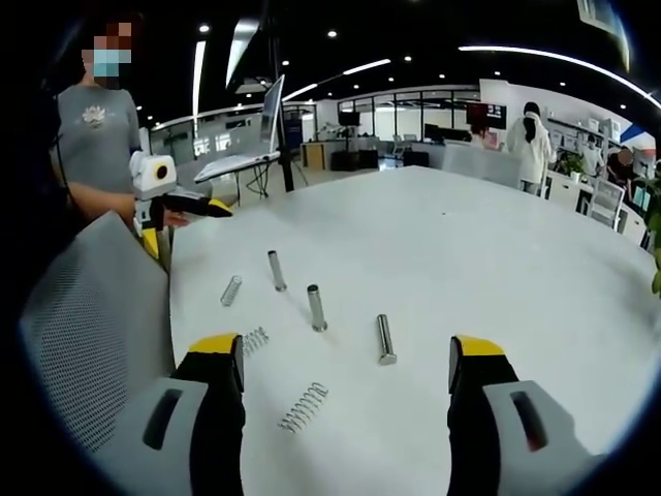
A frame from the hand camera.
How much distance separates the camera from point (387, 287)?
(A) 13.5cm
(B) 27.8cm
(B)
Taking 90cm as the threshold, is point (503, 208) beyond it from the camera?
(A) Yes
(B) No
(B)
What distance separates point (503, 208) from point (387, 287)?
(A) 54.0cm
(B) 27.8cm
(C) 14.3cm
(A)
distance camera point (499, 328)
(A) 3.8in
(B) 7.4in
(B)
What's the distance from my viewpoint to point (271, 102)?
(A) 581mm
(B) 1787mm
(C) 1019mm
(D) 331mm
(A)
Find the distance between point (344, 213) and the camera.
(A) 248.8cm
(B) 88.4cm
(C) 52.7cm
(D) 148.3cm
(C)
